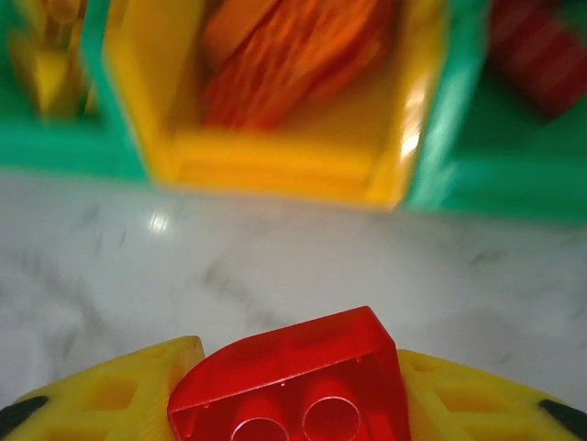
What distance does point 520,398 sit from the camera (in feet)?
0.209

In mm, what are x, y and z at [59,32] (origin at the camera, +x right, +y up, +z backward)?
(-120, 98, -183)

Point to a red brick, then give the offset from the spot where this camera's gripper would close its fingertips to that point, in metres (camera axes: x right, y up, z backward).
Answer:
[293, 390], offset (0.000, 0.004, 0.024)

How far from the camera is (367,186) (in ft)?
0.519

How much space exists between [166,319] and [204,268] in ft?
0.118

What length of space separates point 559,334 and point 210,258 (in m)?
0.183

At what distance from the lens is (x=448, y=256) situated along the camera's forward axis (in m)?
0.186

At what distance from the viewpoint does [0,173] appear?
0.743 feet

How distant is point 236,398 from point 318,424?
0.016 meters

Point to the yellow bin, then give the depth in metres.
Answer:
(275, 161), 0.159 metres

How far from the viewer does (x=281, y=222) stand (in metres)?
0.199

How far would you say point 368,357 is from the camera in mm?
70

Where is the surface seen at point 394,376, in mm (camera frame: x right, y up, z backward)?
(20, -31, -72)

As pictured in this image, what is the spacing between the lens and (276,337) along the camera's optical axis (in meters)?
0.081

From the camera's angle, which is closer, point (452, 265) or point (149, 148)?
point (149, 148)

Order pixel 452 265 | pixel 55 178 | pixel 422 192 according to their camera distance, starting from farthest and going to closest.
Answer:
pixel 55 178 > pixel 452 265 > pixel 422 192

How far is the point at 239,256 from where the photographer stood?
7.89 inches

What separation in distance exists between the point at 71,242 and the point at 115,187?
0.139ft
